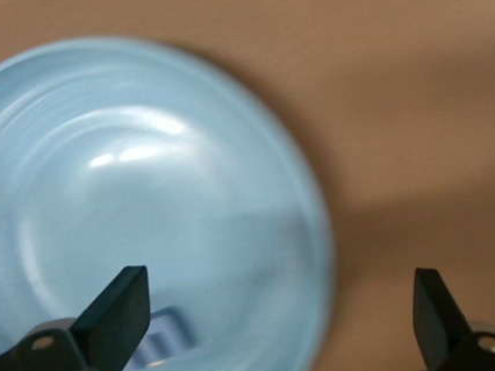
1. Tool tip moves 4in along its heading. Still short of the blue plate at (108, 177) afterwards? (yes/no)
no
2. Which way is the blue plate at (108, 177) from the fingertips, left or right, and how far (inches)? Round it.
3in to the left
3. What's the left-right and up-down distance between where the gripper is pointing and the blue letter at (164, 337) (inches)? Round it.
2in to the left; 2in down
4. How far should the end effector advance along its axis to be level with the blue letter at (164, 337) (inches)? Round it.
about 2in
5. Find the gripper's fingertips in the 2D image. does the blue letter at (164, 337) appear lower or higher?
lower
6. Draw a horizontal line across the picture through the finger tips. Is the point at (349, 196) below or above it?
above
